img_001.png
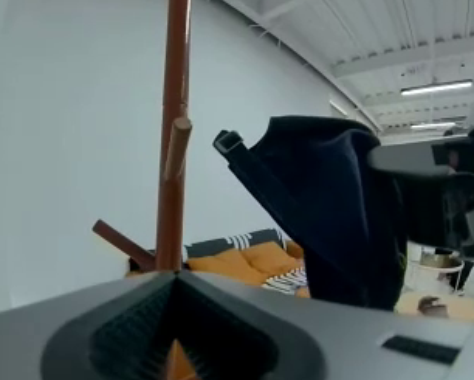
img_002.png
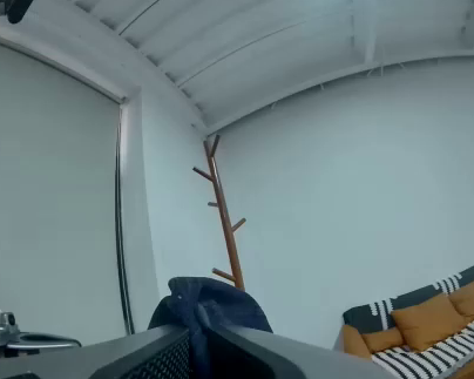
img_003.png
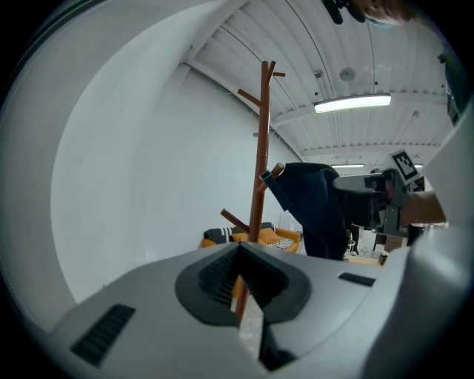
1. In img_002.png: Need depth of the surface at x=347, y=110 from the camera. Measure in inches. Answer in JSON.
{"result_in": 58.6}
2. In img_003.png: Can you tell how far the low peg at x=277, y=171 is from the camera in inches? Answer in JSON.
{"result_in": 8.0}
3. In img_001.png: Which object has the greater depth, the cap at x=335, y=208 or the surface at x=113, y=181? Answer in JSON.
{"result": "surface at x=113, y=181"}
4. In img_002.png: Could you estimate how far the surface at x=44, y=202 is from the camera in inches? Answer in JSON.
{"result_in": 19.3}
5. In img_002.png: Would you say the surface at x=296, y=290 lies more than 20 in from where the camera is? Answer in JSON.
{"result": true}
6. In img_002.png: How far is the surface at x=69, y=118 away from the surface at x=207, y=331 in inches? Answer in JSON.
{"result_in": 47.7}
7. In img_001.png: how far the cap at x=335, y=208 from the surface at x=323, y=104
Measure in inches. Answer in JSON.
{"result_in": 124.9}
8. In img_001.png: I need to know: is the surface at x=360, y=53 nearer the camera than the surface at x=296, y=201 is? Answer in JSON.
{"result": false}
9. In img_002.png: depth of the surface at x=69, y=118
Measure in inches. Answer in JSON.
{"result_in": 28.7}
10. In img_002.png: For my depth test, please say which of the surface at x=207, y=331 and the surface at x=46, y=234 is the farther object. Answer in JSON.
{"result": "surface at x=46, y=234"}
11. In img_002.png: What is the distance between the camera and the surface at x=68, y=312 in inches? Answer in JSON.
{"result_in": 15.5}
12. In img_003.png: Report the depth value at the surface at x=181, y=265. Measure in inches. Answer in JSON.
{"result_in": 2.5}
